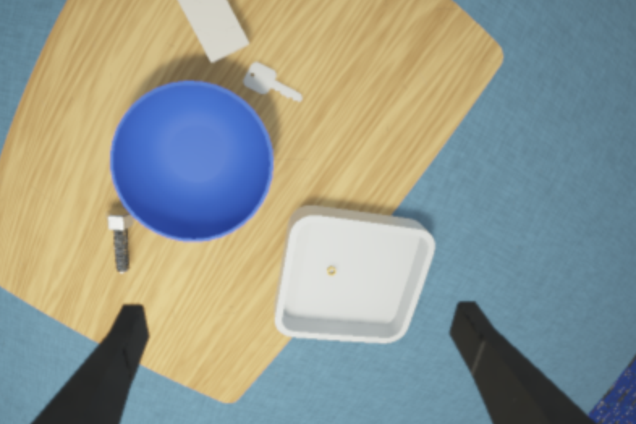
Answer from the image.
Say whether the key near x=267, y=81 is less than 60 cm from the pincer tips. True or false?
true
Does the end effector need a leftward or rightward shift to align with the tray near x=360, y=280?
right
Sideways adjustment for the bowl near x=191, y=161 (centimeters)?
left by 8.4 cm
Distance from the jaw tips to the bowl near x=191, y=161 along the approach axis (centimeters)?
27.8 cm
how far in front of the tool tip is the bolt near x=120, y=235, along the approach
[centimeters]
25.9 cm
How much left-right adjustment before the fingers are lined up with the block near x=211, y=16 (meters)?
left by 0.060 m
